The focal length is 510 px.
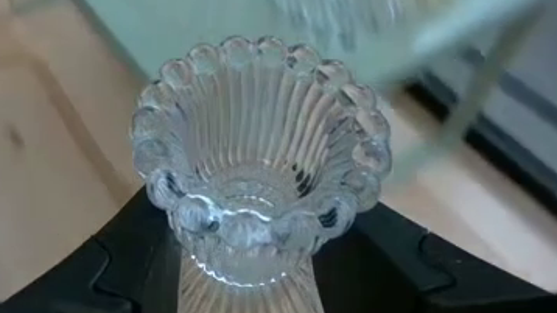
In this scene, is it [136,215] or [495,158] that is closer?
[136,215]

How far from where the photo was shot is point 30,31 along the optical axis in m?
0.404

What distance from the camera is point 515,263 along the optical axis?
0.346 m

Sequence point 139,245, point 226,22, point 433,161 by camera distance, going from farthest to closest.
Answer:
1. point 433,161
2. point 226,22
3. point 139,245

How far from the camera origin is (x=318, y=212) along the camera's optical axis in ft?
0.301

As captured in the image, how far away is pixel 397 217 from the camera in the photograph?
0.291 feet

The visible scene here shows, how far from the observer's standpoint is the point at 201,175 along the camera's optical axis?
0.107 metres

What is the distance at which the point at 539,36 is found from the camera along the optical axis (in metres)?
1.893

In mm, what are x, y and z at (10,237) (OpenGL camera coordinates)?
(-167, -51, -300)

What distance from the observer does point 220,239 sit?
8.9 centimetres

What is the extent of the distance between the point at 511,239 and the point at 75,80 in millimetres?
330

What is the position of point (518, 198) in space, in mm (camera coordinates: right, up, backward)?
(163, -28, -376)

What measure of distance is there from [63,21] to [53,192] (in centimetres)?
17.7

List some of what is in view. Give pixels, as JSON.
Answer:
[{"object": "clear glass candle stick holder", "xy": [262, 153]}]

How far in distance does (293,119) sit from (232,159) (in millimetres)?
16

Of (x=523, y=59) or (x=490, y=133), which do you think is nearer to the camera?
(x=490, y=133)

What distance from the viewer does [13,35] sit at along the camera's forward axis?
399 mm
